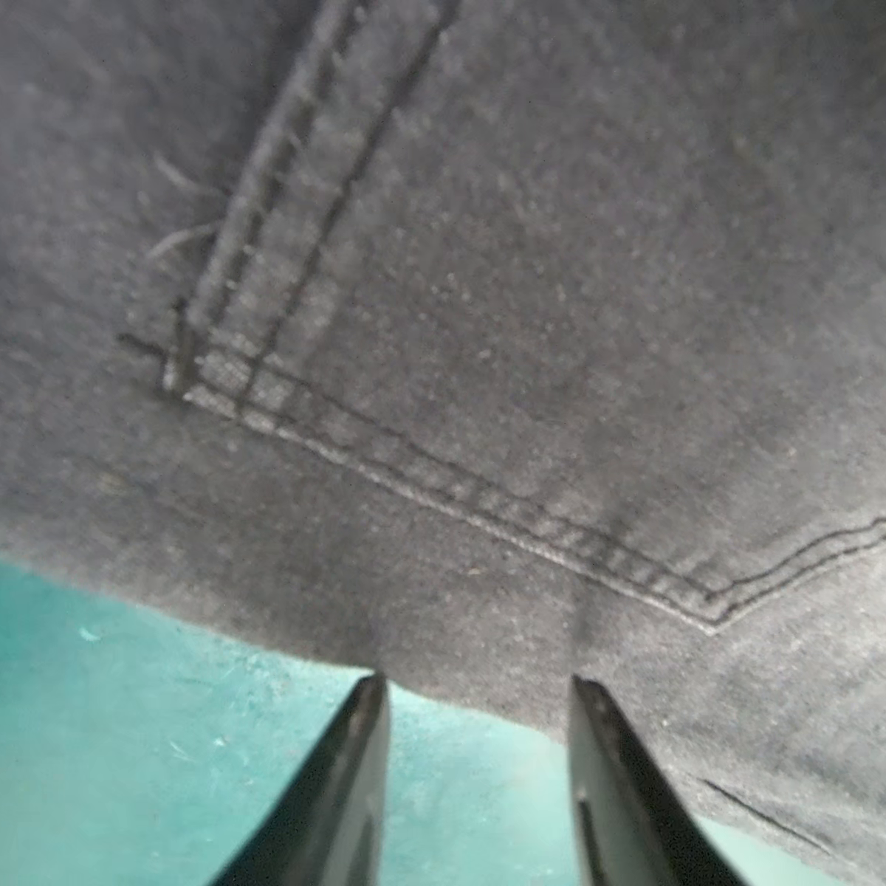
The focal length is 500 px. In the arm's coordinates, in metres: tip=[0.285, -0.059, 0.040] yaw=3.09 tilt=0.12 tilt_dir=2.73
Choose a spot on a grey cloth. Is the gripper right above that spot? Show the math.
Grey cloth: pixel (655, 358)
Spot straight below the gripper: (477, 629)
Offset right in the image: about 0.032 m
Offset up in the image: about 0.059 m
Image right, in the arm's axes = (cos(yaw), sin(yaw)) = (cos(3.09), sin(3.09)) = (-0.999, 0.052)
Image up, in the arm's axes = (-sin(yaw), cos(yaw)) = (-0.052, -0.999)
Move = offset right * image right + offset up * image up = 0.032 * (-0.999, 0.052) + 0.059 * (-0.052, -0.999) = (-0.035, -0.057) m
Goal = tip + move = (0.285, -0.059) + (-0.035, -0.057) = (0.250, -0.116) m
Length of the move = sqrt((-0.035)^2 + (-0.057)^2) = 0.067 m
Lined up (within 0.02 m)? 0.067 >= 0.02, so no
